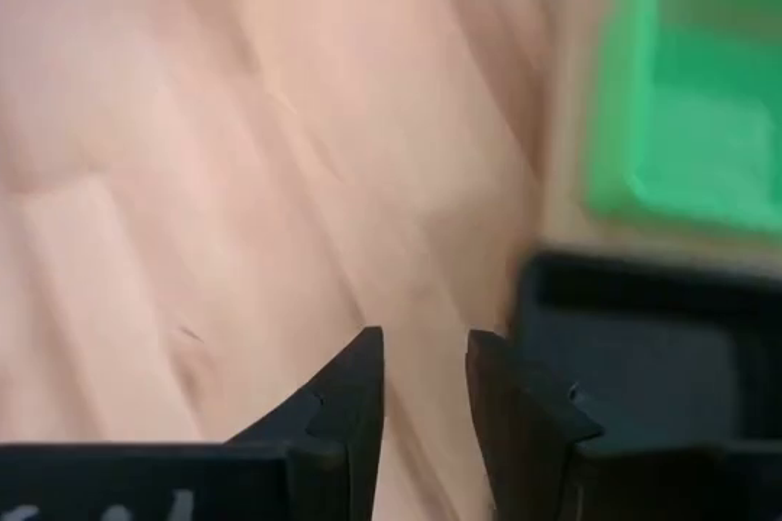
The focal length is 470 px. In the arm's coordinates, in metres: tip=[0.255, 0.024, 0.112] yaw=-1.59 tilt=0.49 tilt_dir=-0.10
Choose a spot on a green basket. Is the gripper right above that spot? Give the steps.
Green basket: at (719, 146)
Going straight down, the gripper lands at: (396, 333)
Error right in the picture: about 0.165 m
Error up in the picture: about 0.095 m
Picture right, in the arm's axes = (cos(yaw), sin(yaw)) = (cos(-1.59), sin(-1.59)) = (-0.019, -1.000)
Picture up, in the arm's axes = (-sin(yaw), cos(yaw)) = (1.000, -0.019)
Move = error right * picture right + error up * picture up = 0.165 * (-0.019, -1.000) + 0.095 * (1.000, -0.019) = (0.092, -0.167) m
Goal = tip + move = (0.255, 0.024) + (0.092, -0.167) = (0.347, -0.143) m
Length of the move = sqrt(0.092^2 + (-0.167)^2) = 0.191 m
Lined up (within 0.02 m)? 0.191 >= 0.02, so no
